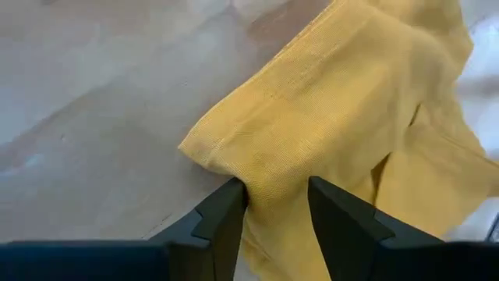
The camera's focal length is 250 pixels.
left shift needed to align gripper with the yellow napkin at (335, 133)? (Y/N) N
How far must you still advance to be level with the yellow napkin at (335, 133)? Close to 0.023m.
